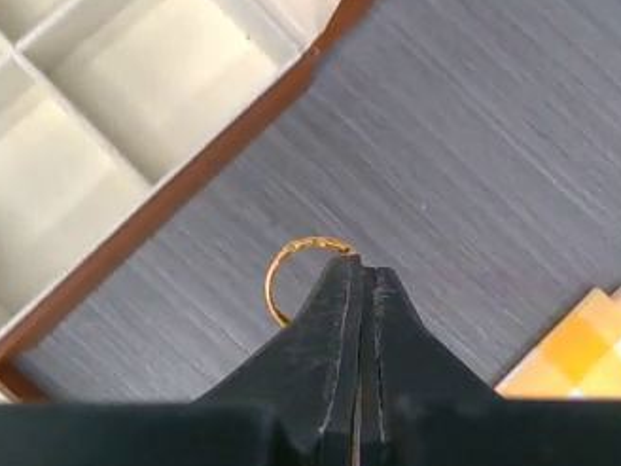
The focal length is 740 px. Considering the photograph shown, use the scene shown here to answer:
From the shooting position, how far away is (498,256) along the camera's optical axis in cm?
35.5

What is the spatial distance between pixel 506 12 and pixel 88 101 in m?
0.205

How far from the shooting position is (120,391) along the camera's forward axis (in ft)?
1.125

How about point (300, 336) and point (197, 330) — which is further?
point (197, 330)

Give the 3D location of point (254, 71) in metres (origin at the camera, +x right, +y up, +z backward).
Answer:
(-0.025, 0.075, -0.344)

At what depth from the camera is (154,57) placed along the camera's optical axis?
34.2cm

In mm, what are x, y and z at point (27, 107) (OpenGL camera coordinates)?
(-125, 56, -338)

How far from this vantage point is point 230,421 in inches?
1.42

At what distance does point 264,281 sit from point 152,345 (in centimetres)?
5.7

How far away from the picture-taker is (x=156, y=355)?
0.344 m

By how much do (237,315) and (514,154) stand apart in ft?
0.504

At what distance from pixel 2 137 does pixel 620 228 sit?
0.294 meters

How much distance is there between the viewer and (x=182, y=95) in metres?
0.342

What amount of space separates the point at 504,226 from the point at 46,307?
0.678 feet

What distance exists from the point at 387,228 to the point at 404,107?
59 mm

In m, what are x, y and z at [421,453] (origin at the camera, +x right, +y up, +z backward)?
(0.005, -0.010, -0.034)

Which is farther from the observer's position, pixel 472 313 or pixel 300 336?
pixel 472 313

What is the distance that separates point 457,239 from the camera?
1.162 feet

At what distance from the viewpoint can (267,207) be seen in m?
0.349

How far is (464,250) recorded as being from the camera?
0.354 meters
